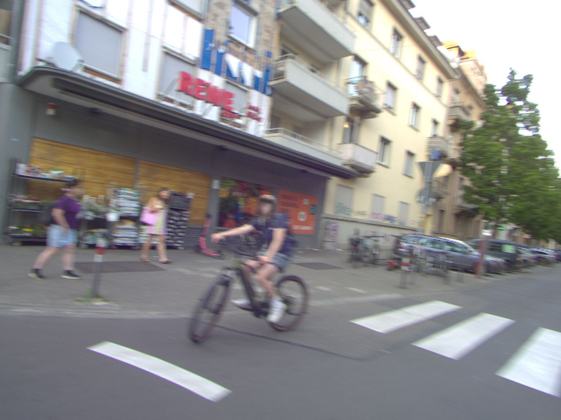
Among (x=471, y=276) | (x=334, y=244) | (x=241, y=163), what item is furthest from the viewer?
(x=334, y=244)

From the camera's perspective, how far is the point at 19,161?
7.47 meters

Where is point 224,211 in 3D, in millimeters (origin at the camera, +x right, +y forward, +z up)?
(-2040, 12469, -58)

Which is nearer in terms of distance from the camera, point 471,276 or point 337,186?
point 471,276

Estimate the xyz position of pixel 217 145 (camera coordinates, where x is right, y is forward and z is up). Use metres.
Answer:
(-2.20, 12.02, 2.16)

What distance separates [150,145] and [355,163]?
410 inches

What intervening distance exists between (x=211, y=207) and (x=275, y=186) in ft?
10.9

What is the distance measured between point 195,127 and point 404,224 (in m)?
19.2

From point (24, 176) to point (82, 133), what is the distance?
6.33 ft

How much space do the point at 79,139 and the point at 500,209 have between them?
2500 cm

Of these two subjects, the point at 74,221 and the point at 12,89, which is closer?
the point at 74,221

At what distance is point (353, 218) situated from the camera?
19.4 meters

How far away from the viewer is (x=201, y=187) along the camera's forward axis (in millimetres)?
11662

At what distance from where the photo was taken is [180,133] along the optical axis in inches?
428

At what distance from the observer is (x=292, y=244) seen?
432cm

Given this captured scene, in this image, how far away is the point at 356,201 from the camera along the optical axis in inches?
772

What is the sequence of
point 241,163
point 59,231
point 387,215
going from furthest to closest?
point 387,215 → point 241,163 → point 59,231

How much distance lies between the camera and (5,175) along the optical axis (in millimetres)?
7568

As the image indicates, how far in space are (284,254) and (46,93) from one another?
7.47 m

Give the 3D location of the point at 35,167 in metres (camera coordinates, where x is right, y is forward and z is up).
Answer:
(-5.86, 8.01, 0.99)

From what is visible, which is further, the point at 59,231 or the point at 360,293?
the point at 360,293

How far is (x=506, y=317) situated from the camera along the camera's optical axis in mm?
7474

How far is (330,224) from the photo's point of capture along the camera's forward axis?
679 inches
